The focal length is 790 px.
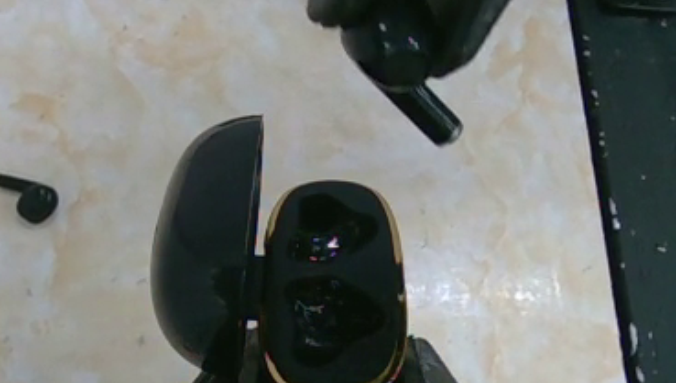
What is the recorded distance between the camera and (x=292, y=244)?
0.132 metres

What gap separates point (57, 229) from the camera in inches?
13.76

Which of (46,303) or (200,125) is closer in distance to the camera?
(46,303)

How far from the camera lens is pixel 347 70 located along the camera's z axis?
41.2cm

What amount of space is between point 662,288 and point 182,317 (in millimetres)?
332

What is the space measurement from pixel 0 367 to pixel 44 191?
0.256ft

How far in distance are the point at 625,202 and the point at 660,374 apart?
8.9 cm

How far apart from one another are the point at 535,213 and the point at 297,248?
282mm

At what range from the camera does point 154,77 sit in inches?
15.39

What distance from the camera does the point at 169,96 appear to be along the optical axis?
0.388 meters

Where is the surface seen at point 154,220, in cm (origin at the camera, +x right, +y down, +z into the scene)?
(-8.3, 1.4, 35.9)

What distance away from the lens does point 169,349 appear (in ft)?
1.100

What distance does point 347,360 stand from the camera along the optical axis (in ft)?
0.374

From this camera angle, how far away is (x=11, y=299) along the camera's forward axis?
13.09 inches

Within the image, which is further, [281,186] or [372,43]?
[281,186]

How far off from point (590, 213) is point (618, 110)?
65mm

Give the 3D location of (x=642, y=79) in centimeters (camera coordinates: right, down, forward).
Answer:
(16.6, -6.0, 43.9)

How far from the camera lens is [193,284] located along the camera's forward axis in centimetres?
11.1

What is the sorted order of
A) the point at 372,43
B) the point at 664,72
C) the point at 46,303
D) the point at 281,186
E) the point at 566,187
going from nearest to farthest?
the point at 372,43, the point at 46,303, the point at 281,186, the point at 566,187, the point at 664,72

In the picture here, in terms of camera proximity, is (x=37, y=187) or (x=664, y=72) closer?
(x=37, y=187)

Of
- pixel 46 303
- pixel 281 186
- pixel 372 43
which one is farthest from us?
pixel 281 186

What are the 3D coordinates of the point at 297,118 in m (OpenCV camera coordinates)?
(-0.020, -0.035, 0.395)

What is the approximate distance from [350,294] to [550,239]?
0.284 m
